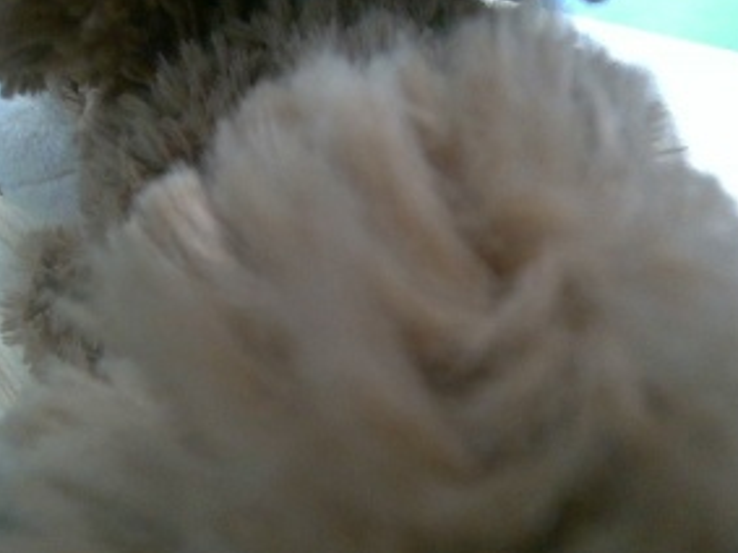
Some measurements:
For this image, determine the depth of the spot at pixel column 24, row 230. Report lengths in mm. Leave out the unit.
247
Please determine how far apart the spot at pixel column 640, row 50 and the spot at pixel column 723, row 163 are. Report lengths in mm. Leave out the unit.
162
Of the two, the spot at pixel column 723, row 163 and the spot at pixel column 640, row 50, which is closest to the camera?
spot at pixel column 723, row 163
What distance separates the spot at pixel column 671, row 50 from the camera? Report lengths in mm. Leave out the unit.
407
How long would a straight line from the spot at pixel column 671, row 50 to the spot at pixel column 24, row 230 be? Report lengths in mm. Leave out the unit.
426
